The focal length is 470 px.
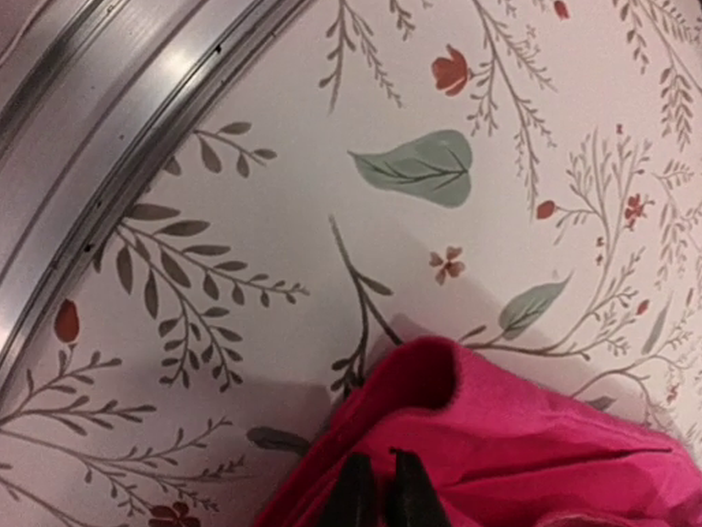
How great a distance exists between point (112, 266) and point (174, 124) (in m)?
0.032

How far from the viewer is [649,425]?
0.210 metres

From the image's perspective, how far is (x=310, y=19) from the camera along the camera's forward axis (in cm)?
8.9

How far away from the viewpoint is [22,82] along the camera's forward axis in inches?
3.96

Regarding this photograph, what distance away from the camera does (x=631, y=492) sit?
0.691 feet

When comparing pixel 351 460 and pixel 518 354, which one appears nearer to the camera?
pixel 351 460

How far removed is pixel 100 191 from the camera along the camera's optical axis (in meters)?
0.092

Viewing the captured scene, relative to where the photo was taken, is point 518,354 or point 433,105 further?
point 518,354

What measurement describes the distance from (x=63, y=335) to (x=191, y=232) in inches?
1.44

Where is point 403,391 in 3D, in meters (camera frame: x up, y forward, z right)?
(-0.034, 0.119, 0.013)

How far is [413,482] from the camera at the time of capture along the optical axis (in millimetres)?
80

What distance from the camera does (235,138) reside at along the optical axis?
3.56 inches

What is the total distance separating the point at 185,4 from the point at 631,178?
15.4 cm

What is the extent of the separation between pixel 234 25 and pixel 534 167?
8.9 centimetres

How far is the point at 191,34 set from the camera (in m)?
0.094

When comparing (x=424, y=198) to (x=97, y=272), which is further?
(x=424, y=198)

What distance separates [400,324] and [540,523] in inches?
5.10

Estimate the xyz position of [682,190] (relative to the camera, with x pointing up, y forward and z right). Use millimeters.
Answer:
(30, 164, 143)

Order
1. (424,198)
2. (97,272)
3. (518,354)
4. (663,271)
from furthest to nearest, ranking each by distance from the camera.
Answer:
1. (663,271)
2. (518,354)
3. (424,198)
4. (97,272)

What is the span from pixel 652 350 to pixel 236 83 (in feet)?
0.680

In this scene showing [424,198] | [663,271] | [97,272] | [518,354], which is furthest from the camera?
[663,271]

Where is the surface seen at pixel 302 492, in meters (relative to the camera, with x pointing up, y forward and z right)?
(-0.063, 0.117, -0.014)

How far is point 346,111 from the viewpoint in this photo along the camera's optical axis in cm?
9.8
